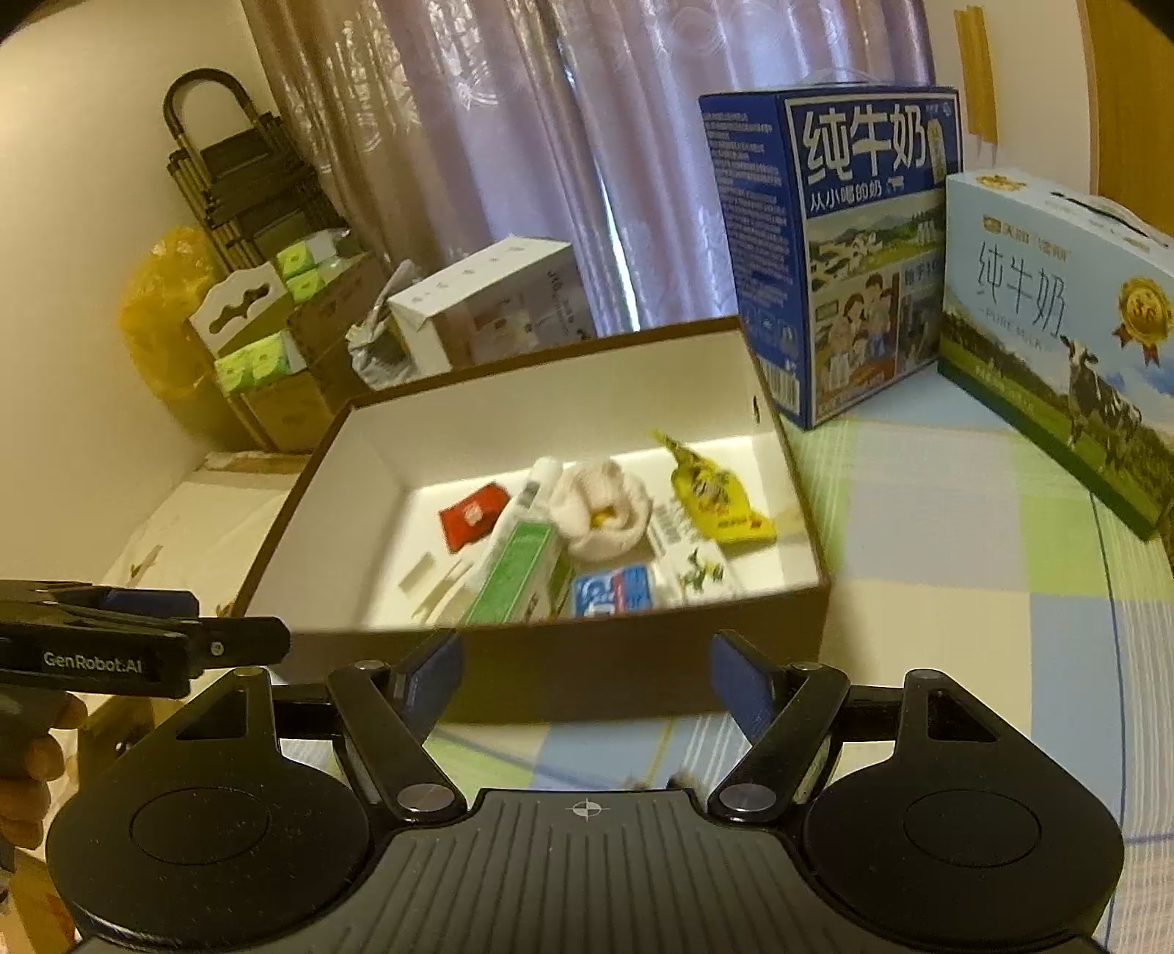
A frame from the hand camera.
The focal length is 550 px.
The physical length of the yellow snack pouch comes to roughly 98 millimetres.
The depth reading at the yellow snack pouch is 373 millimetres.
